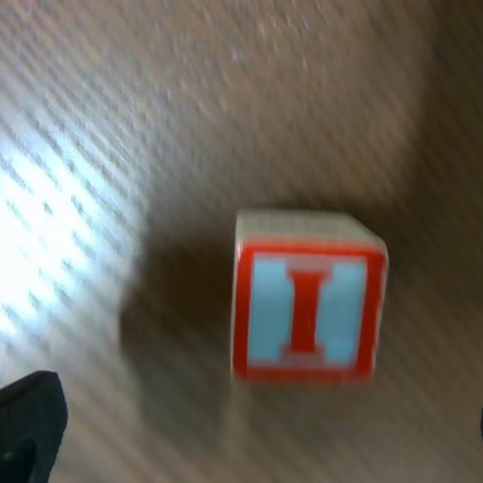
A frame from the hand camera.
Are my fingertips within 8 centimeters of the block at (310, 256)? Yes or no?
yes
